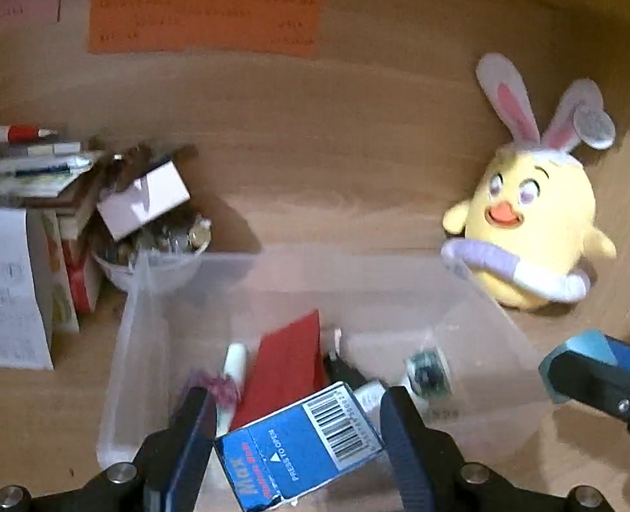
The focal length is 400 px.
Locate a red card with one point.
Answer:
(287, 370)

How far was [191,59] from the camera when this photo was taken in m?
0.31

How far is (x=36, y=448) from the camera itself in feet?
0.62

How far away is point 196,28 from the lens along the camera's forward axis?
299 millimetres

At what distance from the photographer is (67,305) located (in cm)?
27.6

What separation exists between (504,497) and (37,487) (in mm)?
247

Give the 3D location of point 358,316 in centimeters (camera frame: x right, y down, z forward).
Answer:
(3.7, 5.1, 33.2)

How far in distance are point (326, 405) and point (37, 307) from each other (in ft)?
0.71

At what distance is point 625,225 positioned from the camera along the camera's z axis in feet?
1.11

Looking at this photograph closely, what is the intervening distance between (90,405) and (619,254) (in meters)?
0.52

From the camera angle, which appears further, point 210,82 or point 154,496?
point 210,82

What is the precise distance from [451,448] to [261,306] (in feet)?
0.77

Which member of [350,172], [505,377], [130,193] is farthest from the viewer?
[350,172]

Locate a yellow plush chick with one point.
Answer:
(534, 228)

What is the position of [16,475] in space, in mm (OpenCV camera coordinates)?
(-186, 131, 167)

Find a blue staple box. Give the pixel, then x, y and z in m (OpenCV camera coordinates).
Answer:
(300, 448), at (-0.004, 0.055, 0.105)

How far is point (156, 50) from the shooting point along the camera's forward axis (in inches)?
11.76

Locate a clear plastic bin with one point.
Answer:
[132,344]

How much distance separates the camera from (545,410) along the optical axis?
0.20 m

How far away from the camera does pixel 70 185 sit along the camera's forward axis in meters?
0.24

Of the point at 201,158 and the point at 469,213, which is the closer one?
the point at 201,158
